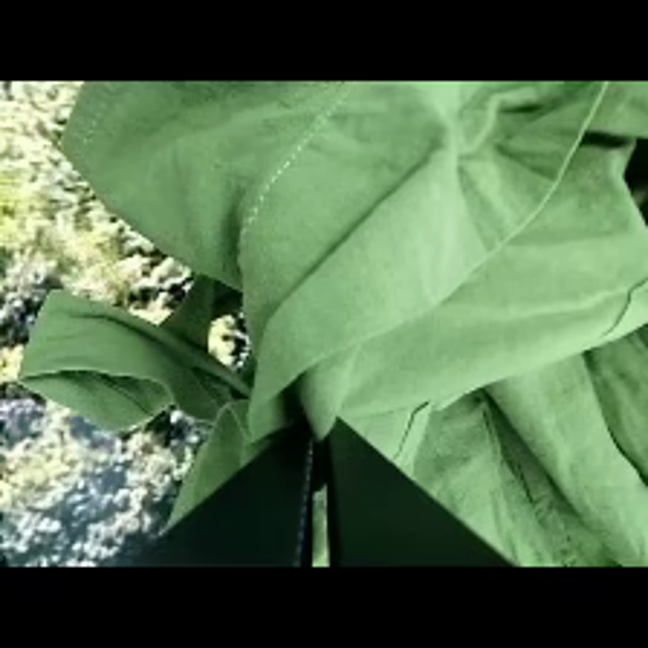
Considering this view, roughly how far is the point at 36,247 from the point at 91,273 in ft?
0.065

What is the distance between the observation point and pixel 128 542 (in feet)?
0.852

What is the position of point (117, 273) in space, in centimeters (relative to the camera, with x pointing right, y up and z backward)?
(-6.6, 2.2, -24.7)

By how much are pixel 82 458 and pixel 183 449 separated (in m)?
0.037

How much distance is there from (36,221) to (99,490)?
99mm

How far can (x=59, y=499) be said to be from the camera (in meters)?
0.249

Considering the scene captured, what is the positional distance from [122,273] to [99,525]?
93 mm

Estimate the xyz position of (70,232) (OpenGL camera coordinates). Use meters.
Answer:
(-0.080, 0.036, -0.240)

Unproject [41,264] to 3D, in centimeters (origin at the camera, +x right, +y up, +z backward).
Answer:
(-8.9, 2.4, -23.9)

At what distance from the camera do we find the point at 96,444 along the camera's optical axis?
0.252m

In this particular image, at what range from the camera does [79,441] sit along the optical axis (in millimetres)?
250

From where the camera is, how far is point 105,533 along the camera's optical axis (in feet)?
0.842

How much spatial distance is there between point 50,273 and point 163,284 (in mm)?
39

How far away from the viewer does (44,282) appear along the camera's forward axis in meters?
0.239

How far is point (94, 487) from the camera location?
0.253 meters

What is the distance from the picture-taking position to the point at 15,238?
23.4cm

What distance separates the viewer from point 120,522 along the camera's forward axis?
25.8cm
